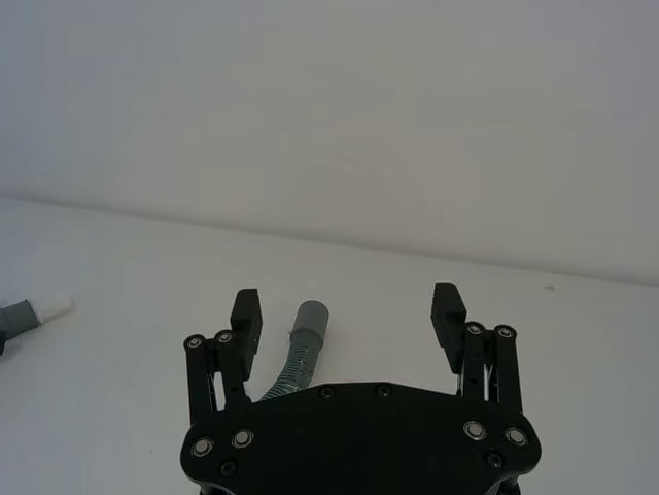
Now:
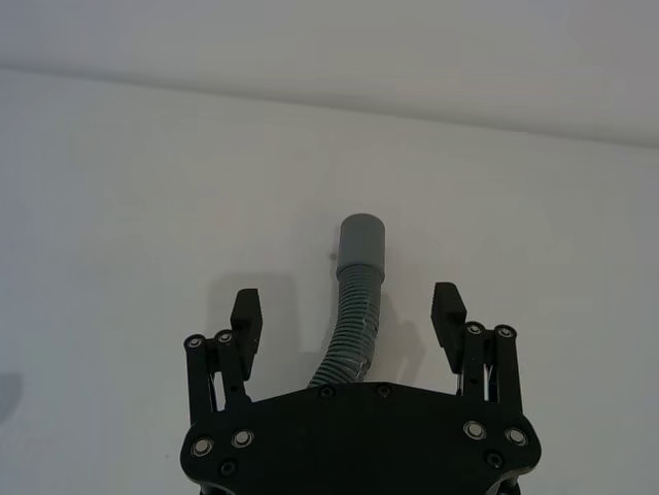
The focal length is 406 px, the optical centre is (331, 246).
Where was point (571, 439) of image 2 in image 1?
hidden
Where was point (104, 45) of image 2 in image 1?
[152, 194]
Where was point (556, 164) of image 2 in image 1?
[463, 280]
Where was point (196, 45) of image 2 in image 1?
[215, 196]
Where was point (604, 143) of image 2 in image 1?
[500, 267]
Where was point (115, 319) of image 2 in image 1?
[133, 367]
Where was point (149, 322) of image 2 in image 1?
[156, 370]
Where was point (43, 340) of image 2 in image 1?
[79, 378]
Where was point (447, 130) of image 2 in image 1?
[388, 256]
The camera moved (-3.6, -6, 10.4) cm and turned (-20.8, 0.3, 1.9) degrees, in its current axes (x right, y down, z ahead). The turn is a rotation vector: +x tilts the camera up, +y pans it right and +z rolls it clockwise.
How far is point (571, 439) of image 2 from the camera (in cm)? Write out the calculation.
Same point in image 1: hidden, so can't triangulate
Depth by eye ~ 17.9 cm
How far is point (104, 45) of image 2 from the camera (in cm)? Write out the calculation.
Same point in image 1: (152, 194)
Lens distortion: small
Corrected for the turn = (152, 194) rotated by (20.8, -0.3, -1.9) degrees = (123, 36)
Shift in x = 123 - 104 = 19 px
Pixels from centre = 123 - 331 = -208 px
Depth = (focal length * move right - pixels from centre * move ahead) / shift = (406 * (-3.6) - (-208) * 10.4) / 19 = (-1461.6 - (-2163.2)) / 19 = 701.6 / 19 = 36.9 cm
